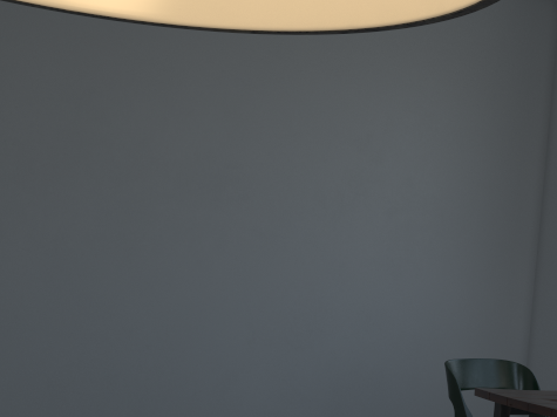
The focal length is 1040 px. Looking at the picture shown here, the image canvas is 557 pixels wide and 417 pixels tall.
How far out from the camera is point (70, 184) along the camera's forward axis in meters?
6.76

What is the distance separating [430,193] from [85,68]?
2.66 metres

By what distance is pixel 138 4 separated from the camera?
1058mm

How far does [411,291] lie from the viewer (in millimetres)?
7733

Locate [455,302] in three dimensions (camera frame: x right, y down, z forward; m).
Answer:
(1.36, 0.72, 7.89)

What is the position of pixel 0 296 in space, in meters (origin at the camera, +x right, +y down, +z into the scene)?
(-1.68, 0.55, 6.58)

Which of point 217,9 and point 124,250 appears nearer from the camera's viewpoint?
point 217,9

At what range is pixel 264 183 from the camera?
727cm

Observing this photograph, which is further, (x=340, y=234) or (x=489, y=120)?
(x=489, y=120)

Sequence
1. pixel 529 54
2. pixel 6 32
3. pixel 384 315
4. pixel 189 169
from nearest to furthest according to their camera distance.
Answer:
1. pixel 6 32
2. pixel 189 169
3. pixel 384 315
4. pixel 529 54

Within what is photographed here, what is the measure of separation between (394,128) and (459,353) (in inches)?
71.0

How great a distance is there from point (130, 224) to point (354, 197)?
1643 millimetres

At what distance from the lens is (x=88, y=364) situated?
678cm

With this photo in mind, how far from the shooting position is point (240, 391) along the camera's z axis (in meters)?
7.19

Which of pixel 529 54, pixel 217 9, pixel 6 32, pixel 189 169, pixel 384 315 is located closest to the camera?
pixel 217 9

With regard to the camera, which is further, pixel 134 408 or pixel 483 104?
pixel 483 104

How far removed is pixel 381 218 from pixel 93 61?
2.29 metres

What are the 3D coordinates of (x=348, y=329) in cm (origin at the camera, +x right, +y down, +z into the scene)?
(51, 88, 752)

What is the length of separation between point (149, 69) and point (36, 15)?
29.3 inches

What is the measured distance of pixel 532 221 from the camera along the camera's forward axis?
819 centimetres

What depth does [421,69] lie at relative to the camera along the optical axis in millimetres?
7786

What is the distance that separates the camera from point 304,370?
738 cm

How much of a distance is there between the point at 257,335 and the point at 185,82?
177 cm
